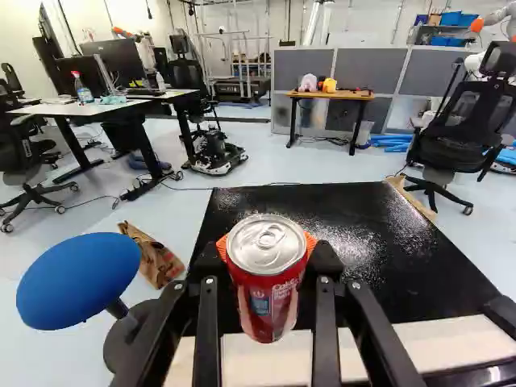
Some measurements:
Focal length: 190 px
Q: closest to cam between the spray bottle and the brown paper bag?
A: the brown paper bag
Q: How wide do my fingers need to spread to hold the red can?
A: 5cm
Q: Which object, the white tabletop at (60, 108) or the red can, has more distance to the camera?
A: the white tabletop
Q: How much distance separates the camera from the wooden tabletop at (333, 96)?
A: 227cm
